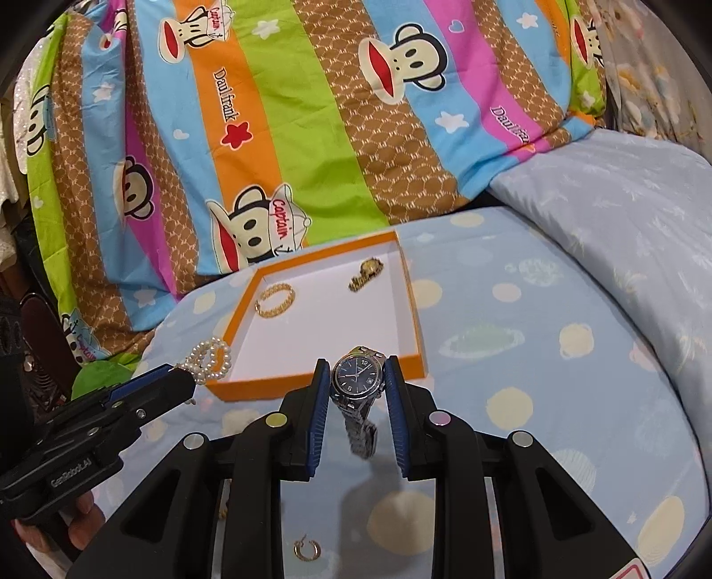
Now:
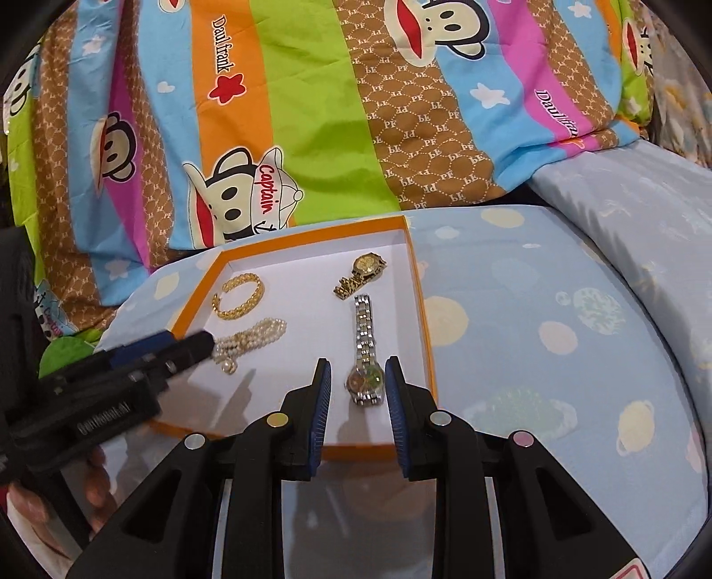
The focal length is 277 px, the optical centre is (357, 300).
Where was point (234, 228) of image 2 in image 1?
[256, 252]
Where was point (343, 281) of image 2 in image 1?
[354, 279]
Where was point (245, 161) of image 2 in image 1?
[260, 197]
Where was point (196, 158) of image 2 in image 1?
[217, 196]
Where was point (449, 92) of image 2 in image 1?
[418, 124]
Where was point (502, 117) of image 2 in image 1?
[463, 138]
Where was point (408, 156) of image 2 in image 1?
[391, 182]
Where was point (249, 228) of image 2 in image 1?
[270, 252]
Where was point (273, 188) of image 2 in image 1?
[285, 218]
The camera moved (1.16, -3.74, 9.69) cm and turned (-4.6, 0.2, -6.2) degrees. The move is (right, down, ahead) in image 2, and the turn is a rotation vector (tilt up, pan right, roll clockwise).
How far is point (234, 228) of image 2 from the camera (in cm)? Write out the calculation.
Same point in image 1: (256, 252)
Lens distortion: too large to triangulate
Depth by eye ≈ 39.2 cm
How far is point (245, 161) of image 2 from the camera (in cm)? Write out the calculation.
Same point in image 1: (260, 197)
Lens distortion: too large to triangulate
Depth by eye ≈ 38.3 cm
